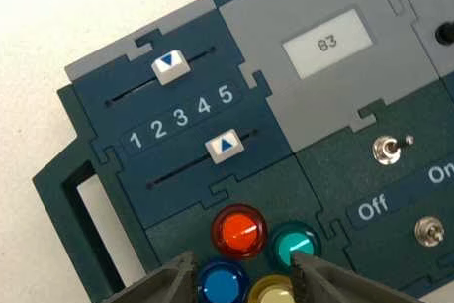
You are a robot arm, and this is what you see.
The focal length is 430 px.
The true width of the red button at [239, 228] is 31 mm.
